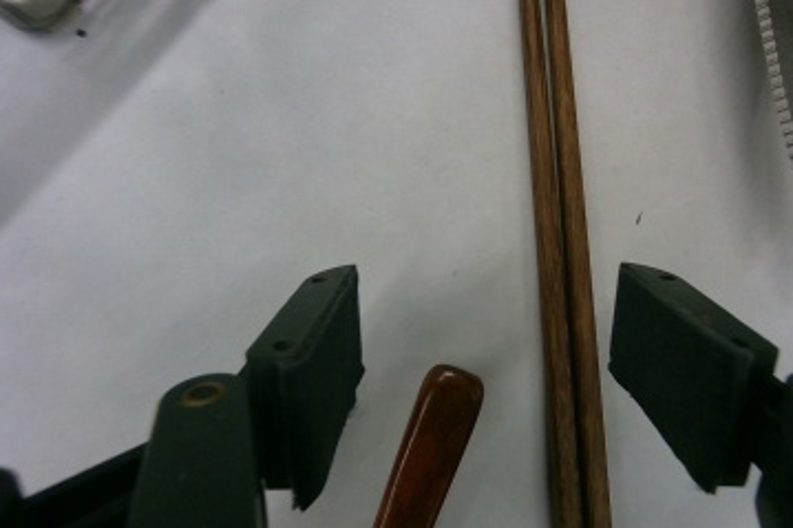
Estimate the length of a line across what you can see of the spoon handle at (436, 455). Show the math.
True span ~ 1.6 cm
Edge pixels: (400, 443), (459, 463)
Span in the image = sqrt((459 - 400)**2 + (463 - 443)**2) = 62 px
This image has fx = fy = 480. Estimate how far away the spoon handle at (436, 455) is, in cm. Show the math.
Distance = focal length * true span / span in the image = 480 * 1.6 / 62 = 12.4 cm
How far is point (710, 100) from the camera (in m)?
0.137
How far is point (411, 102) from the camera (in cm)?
13.1
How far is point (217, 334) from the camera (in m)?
0.124
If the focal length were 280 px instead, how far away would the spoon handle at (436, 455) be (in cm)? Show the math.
Distance = focal length * true span / span in the image = 280 * 1.6 / 62 = 7.2 cm
